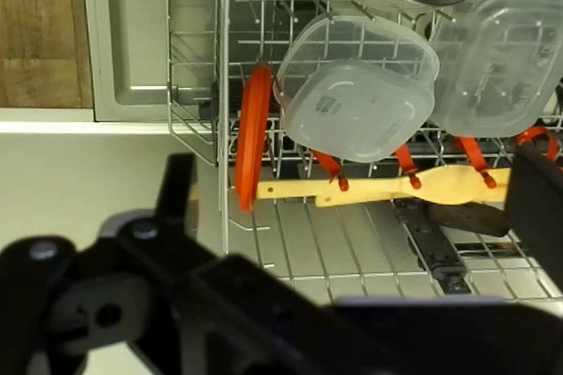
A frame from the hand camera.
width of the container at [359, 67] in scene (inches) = 6.5
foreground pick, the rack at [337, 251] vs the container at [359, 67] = container
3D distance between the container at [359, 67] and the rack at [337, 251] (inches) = 10.3
